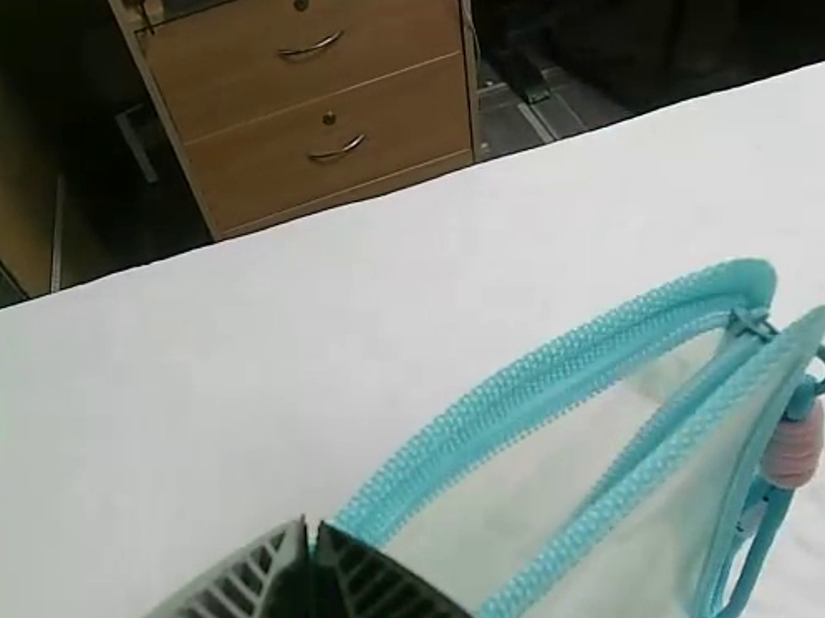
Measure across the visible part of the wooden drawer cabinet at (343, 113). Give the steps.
True size ≈ 68.5 cm
Endpoints: (159, 113), (474, 113)
Size in the image = 474 − 159 = 315 px
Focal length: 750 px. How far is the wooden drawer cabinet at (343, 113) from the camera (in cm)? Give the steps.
Distance from the camera = focal length × true size / size in the image = 750 × 68.5 / 315 = 163.1 cm
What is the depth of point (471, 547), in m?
0.413
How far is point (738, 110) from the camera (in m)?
0.605
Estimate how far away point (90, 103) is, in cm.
244.7
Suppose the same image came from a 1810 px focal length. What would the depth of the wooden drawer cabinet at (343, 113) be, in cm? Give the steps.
Distance from the camera = focal length × true size / size in the image = 1810 × 68.5 / 315 = 393.6 cm
